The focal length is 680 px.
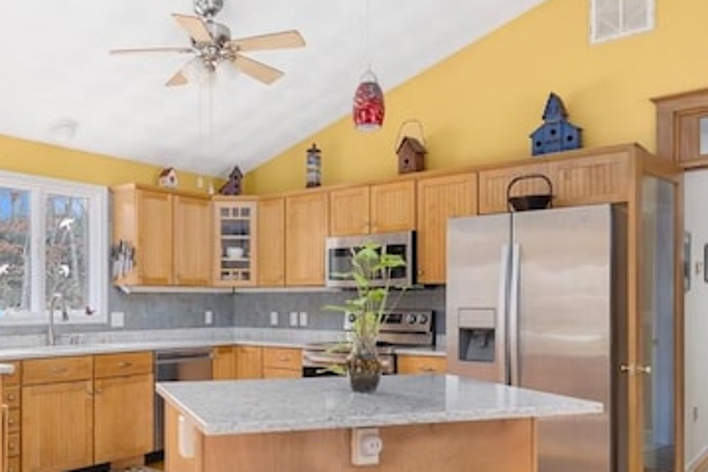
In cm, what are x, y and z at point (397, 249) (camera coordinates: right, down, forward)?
(31, 11, 518)

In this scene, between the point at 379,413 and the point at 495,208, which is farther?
the point at 495,208

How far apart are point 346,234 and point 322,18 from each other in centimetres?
166

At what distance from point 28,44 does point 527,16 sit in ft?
11.1

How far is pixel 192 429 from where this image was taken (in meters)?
2.14

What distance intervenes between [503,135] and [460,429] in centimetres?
315

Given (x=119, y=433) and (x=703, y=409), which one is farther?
(x=703, y=409)

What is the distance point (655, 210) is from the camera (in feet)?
14.2

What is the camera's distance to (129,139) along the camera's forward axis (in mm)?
5298

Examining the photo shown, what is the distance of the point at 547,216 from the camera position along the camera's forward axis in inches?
164

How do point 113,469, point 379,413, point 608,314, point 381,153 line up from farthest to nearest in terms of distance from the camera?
1. point 381,153
2. point 113,469
3. point 608,314
4. point 379,413

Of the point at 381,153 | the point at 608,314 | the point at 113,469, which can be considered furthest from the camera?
the point at 381,153

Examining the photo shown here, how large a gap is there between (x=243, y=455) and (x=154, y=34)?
2.91 metres

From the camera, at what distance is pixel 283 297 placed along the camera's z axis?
20.4 feet

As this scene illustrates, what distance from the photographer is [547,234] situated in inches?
164

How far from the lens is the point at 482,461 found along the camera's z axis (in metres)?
2.48

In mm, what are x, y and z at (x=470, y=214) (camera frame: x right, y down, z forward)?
(774, -133, 4836)

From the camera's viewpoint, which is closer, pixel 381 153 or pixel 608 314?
pixel 608 314

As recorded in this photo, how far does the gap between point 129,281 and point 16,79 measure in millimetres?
1751

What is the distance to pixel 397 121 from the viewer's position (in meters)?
5.73

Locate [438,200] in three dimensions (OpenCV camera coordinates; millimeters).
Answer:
(584, -239, 5026)

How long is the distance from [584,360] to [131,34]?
3.26 metres

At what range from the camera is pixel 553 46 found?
5.05m
